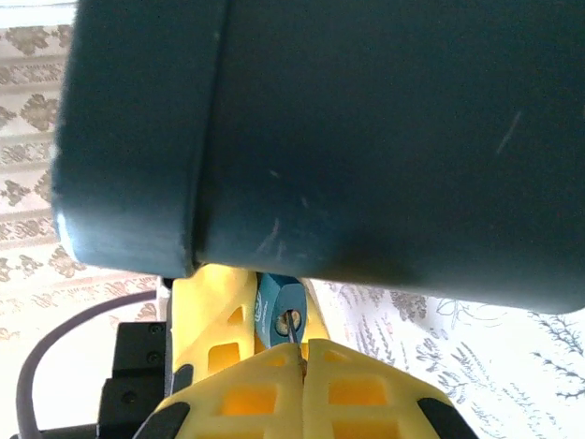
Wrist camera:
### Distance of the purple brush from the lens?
Not in this picture.

### Give the pixel coordinates of the key.
[293, 331]

### Locate a padlock with one point.
[274, 313]

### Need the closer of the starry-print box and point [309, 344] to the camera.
Not visible.

### What's the z-distance of point [164, 219] from the camera?
About 5cm.

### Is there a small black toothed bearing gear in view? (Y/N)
N.

### Depth-wise, how much farther is point [49, 69] than point [303, 320]?
About 57cm.

